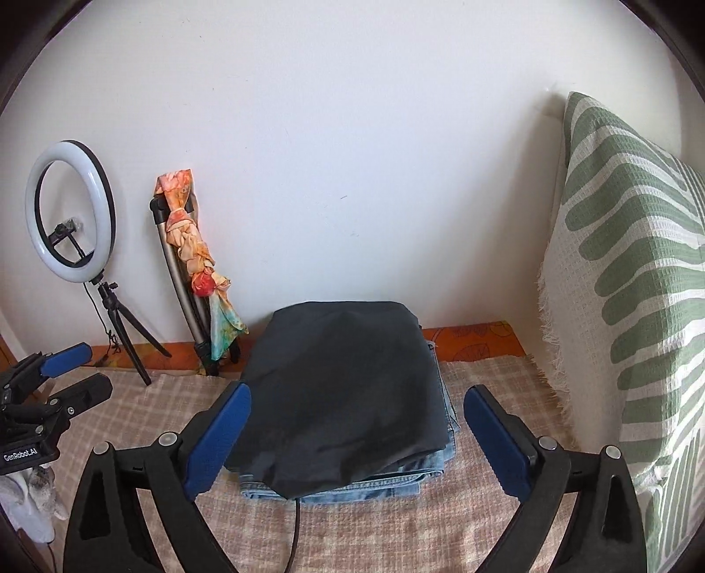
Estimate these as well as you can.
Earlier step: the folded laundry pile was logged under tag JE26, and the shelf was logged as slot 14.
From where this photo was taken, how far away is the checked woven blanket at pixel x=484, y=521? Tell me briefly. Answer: 7.7 in from the camera.
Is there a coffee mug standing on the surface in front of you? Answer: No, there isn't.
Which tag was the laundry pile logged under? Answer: JE26
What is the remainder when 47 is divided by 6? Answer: 5
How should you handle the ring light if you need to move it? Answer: Grip it gently by its stand and keep it upright, taking care not to tug its cable.
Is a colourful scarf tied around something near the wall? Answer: Yes, a colourful scarf is knotted around a folded stand by the wall.
